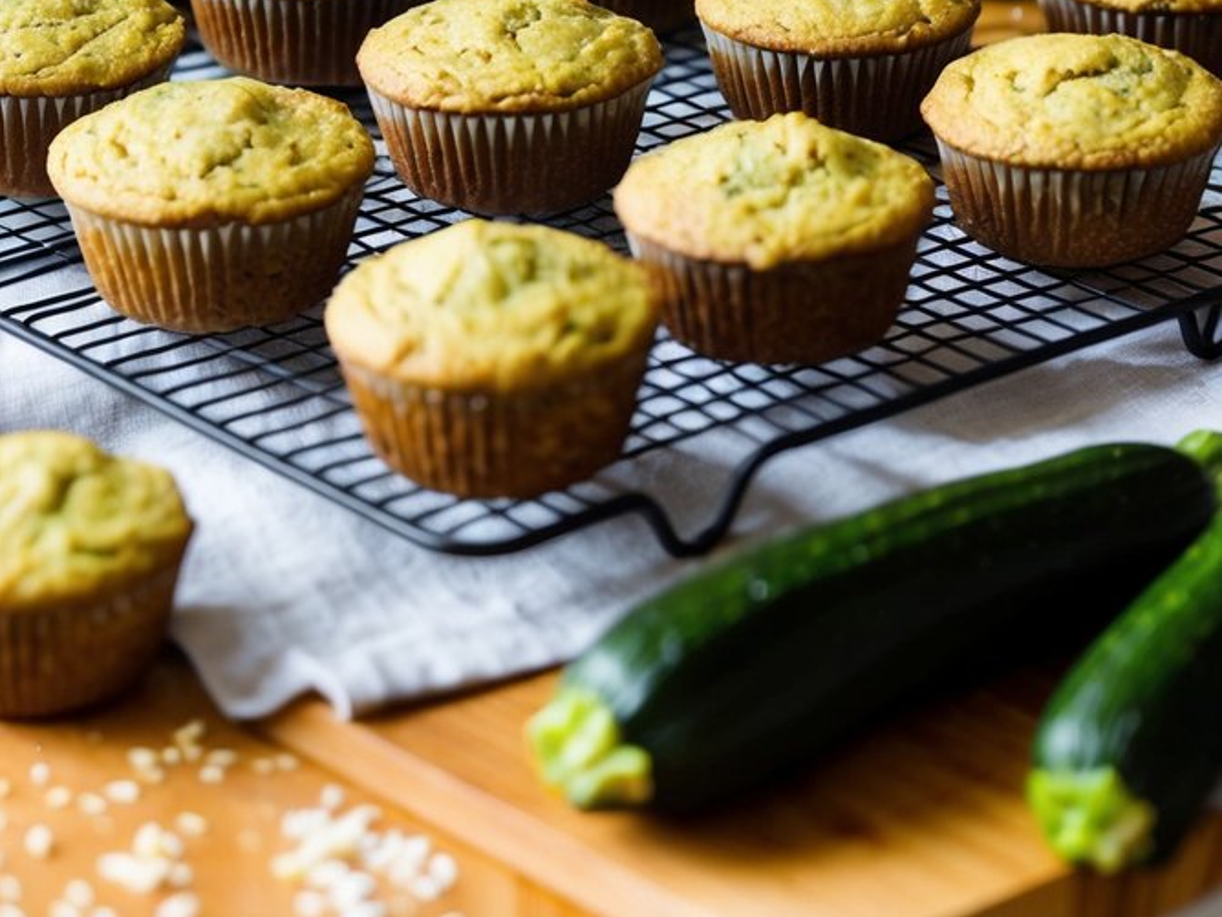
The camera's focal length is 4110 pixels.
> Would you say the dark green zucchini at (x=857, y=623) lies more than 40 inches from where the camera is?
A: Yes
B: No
B
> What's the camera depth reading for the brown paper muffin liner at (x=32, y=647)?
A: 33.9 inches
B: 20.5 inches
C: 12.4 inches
A
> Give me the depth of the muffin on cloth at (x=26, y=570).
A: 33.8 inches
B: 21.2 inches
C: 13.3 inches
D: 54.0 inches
A
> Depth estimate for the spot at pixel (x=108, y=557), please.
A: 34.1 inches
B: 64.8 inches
A
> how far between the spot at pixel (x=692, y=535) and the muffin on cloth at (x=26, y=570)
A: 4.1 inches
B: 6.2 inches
B
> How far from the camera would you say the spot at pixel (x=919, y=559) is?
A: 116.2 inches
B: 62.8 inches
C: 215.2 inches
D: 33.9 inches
D
